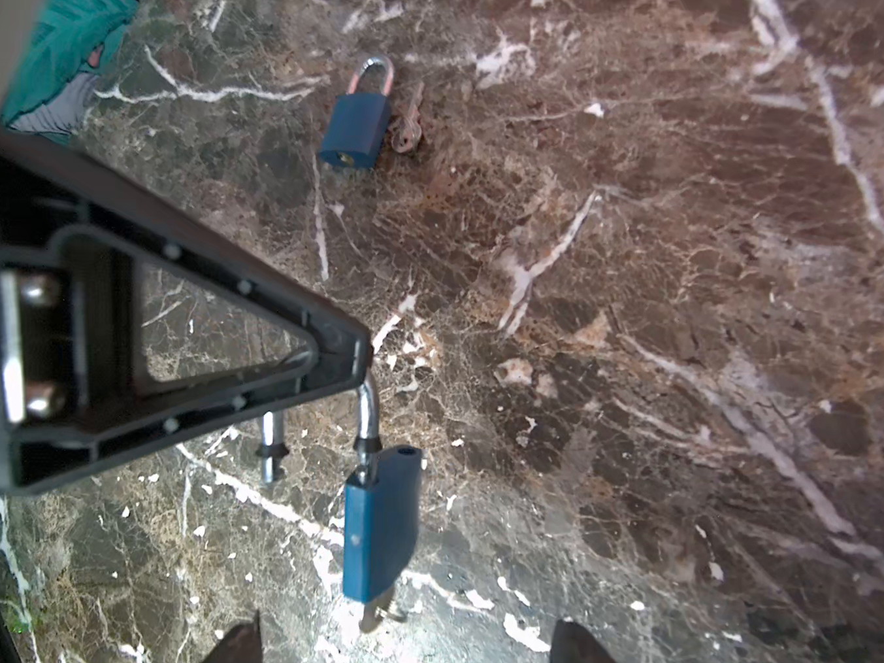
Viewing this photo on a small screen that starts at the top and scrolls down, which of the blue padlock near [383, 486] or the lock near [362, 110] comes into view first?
the lock
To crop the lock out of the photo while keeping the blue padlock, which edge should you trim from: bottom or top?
top
